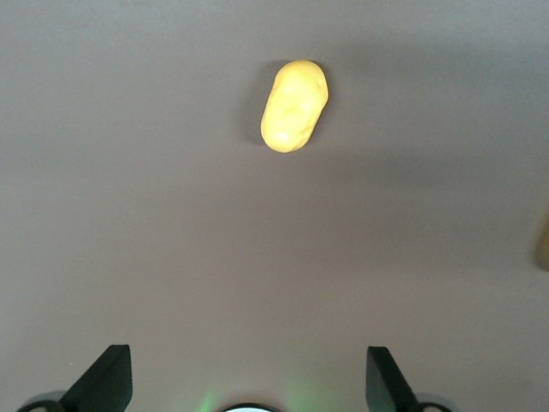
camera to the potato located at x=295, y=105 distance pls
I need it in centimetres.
37.2 cm
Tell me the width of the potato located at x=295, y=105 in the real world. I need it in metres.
0.052 m
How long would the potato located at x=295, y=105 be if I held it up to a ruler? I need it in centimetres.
9.1 cm
